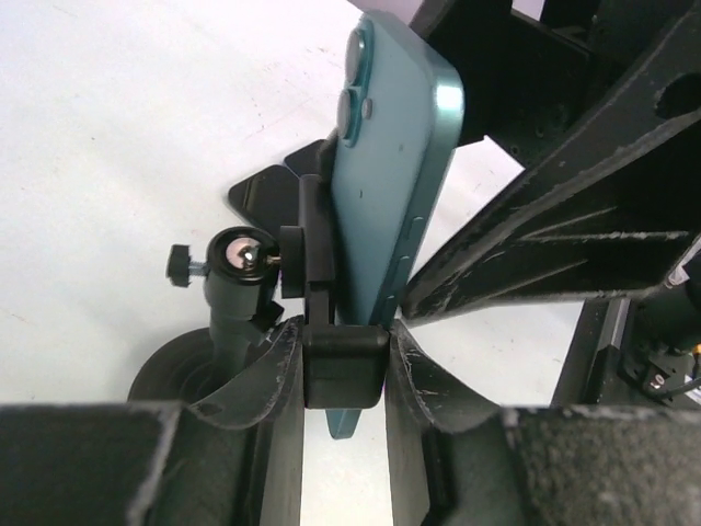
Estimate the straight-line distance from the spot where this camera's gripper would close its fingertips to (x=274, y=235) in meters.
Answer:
0.246

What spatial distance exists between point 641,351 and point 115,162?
55.1 centimetres

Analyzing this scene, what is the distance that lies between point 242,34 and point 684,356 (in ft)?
2.163

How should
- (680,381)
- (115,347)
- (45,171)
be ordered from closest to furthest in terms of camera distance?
(115,347) < (45,171) < (680,381)

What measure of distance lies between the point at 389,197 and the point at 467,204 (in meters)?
0.431

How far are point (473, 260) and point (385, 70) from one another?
0.181ft

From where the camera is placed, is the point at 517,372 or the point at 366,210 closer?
the point at 366,210

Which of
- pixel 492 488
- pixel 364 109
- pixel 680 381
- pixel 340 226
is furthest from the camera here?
pixel 680 381

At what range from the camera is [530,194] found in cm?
10.8

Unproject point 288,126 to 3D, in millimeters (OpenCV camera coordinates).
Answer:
(-75, -160, 487)

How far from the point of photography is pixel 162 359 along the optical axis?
285 mm

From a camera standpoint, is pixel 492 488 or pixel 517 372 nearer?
pixel 492 488

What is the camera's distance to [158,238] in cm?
35.0

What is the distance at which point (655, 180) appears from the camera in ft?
0.381

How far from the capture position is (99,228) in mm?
338

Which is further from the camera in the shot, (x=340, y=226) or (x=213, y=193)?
(x=213, y=193)

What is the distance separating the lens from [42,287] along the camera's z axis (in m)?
0.297

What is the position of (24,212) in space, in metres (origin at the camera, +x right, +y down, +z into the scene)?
(-0.252, -0.042, 0.324)

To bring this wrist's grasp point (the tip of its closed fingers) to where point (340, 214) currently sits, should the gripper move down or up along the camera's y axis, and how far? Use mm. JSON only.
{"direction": "up", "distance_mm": 36}

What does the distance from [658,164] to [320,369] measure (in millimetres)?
104

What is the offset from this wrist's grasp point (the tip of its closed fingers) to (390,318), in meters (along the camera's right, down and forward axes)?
(0.012, -0.003, -0.027)

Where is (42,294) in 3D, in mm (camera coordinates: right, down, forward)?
(-217, 19, 295)

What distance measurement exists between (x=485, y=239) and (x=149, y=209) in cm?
32.7

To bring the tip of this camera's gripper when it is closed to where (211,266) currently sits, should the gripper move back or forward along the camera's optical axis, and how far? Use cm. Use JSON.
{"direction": "forward", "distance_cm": 4.0}

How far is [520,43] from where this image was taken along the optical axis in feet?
0.541

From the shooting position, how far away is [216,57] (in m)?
0.516

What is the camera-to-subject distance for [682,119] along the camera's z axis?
0.327 ft
